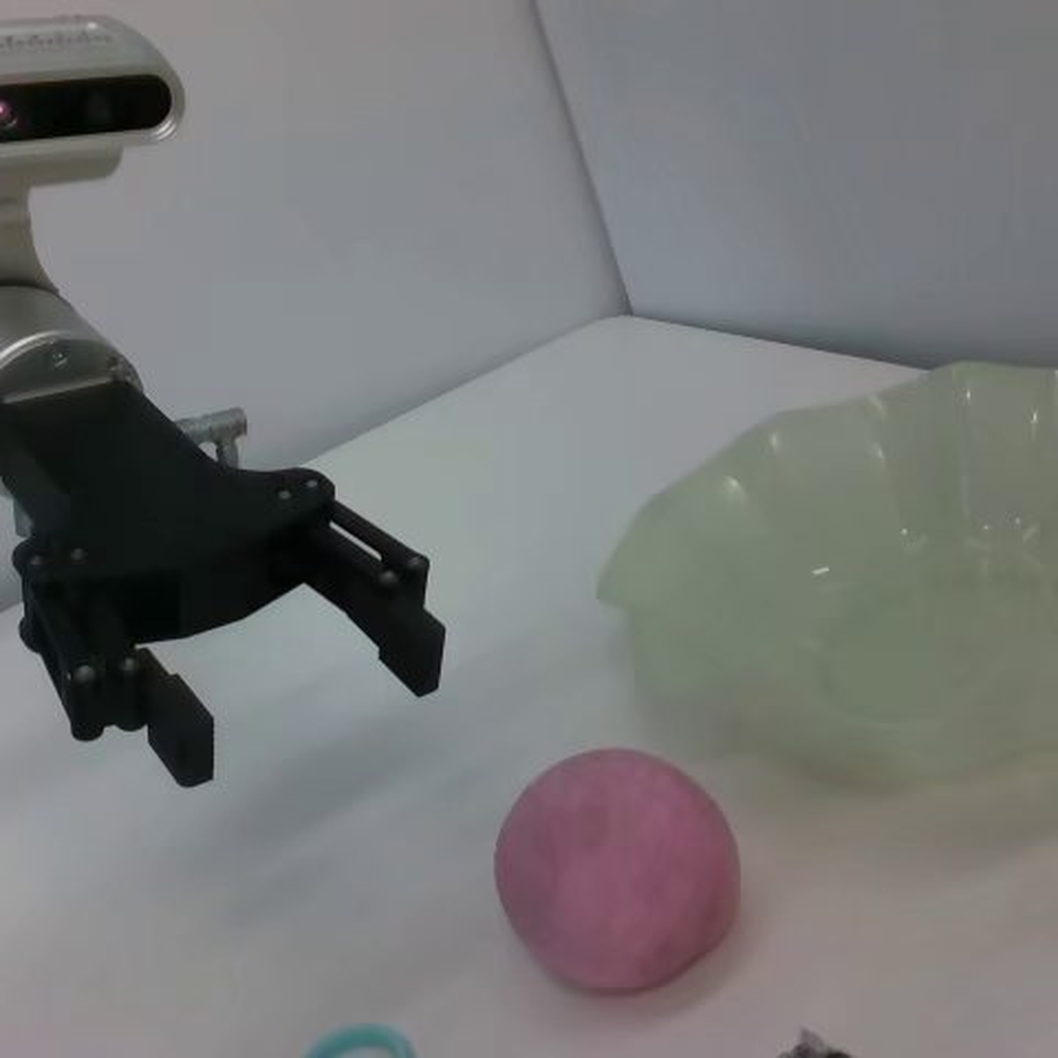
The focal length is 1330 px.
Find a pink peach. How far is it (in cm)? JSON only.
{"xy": [618, 867], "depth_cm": 35.8}
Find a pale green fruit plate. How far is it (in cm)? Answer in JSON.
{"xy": [849, 598], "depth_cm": 49.9}
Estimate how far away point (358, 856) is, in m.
0.474
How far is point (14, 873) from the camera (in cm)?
54.6
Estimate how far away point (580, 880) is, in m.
0.361
